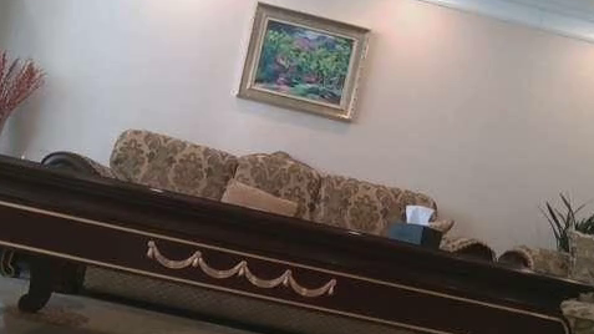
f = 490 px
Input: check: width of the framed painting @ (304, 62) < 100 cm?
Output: yes
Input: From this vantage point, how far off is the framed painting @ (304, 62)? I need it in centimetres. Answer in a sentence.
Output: The framed painting @ (304, 62) sits 335.6 cm from the camera.
